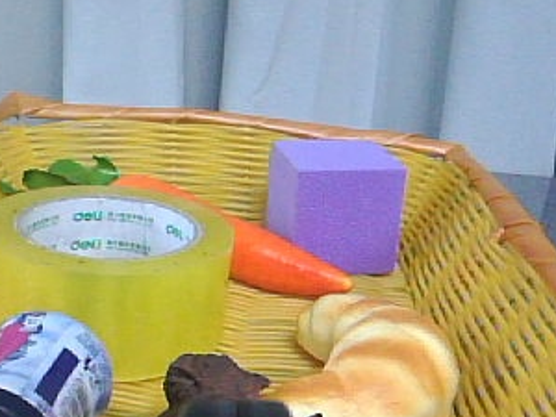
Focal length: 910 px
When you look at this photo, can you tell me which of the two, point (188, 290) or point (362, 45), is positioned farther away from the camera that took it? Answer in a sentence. My answer is point (362, 45).
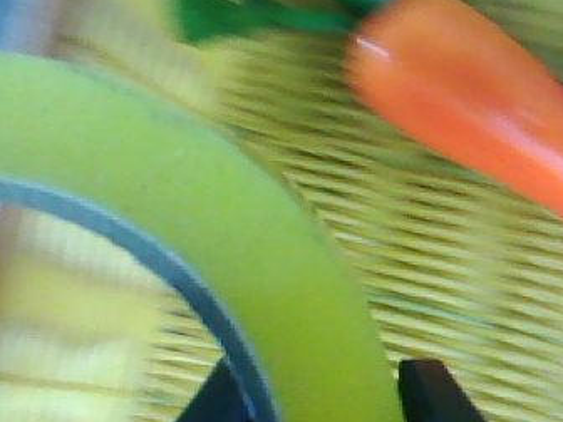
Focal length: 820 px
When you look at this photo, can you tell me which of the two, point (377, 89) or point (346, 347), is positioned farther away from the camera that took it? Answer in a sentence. My answer is point (377, 89).
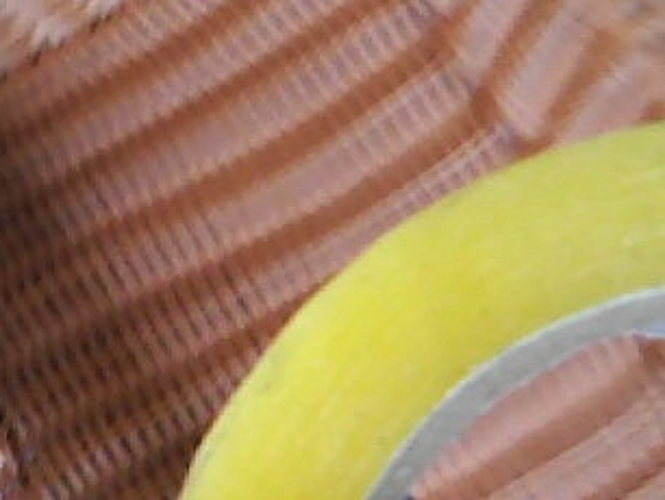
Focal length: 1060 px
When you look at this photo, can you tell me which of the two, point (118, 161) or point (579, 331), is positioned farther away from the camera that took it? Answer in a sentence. My answer is point (118, 161).
